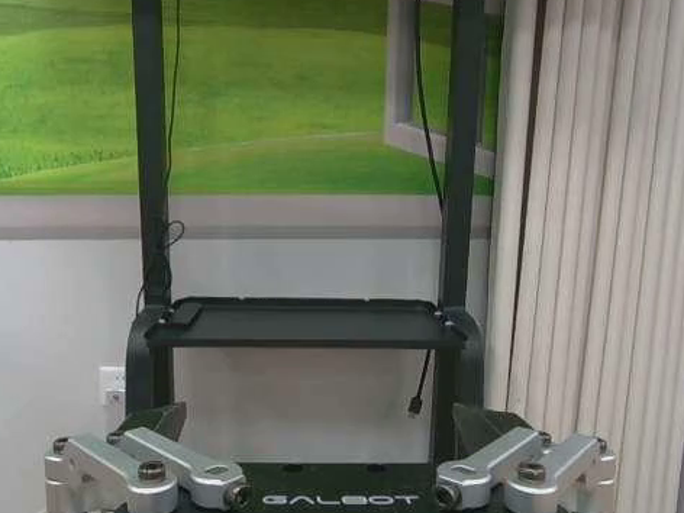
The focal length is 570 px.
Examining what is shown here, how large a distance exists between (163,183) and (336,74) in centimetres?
37.5

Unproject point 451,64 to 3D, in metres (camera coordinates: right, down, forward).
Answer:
(0.179, -0.316, 0.967)

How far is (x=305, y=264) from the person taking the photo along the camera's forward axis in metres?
1.095

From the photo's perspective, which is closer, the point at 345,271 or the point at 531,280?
the point at 531,280

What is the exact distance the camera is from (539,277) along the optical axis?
1.004 metres

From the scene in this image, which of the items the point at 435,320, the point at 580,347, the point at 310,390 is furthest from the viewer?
the point at 310,390

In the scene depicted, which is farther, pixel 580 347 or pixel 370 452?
pixel 370 452

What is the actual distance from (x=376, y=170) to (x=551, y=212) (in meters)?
0.315

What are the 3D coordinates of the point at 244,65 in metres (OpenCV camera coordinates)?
(-0.177, -0.343, 1.026)

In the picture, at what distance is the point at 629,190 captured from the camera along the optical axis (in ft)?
3.272

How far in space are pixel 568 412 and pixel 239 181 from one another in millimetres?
734

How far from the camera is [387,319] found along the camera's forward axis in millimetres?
940

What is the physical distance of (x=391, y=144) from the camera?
1079mm

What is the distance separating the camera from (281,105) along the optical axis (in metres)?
1.044

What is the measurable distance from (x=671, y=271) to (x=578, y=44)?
0.420 m

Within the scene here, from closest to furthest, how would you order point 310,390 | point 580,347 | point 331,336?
point 331,336, point 580,347, point 310,390

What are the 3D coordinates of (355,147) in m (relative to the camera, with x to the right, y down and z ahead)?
(0.024, -0.202, 1.071)

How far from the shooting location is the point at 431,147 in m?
1.074

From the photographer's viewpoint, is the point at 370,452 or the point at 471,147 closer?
the point at 471,147

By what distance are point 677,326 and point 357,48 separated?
75.5 centimetres

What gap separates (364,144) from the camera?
107.3 cm

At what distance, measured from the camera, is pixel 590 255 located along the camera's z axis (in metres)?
1.007

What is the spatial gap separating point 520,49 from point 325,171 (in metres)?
0.383
